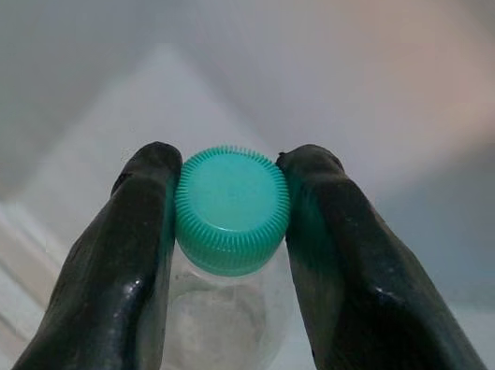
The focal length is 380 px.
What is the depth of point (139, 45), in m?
0.202
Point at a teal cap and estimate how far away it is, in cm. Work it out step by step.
Location: (230, 208)
Edge pixels: (232, 148), (232, 277)
Size in pixels = 277 - 148 = 129 px
True size ≈ 3.1 cm
Distance from the camera = focal length * true size / size in pixels = 380 * 3.1 / 129 = 9.1 cm
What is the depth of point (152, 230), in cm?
6.5
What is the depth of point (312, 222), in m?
0.075
